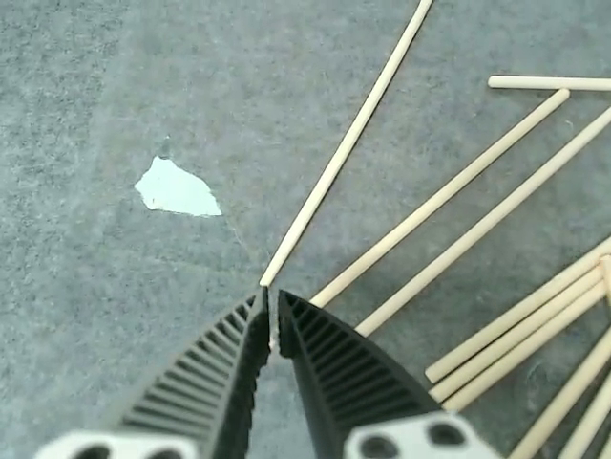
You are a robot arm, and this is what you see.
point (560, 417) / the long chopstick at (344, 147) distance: 13.8 centimeters.
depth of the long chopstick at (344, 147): 18.7 centimeters.
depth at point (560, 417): 16.9 centimeters.
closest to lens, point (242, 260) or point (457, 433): Point (457, 433).
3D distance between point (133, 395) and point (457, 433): 6.2 centimeters.
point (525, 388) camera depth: 17.3 centimeters.
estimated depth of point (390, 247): 18.2 centimeters.
